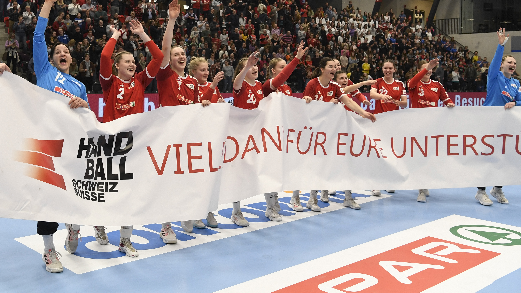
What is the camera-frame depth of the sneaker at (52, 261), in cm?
466.0
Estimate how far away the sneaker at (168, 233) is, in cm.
546.0
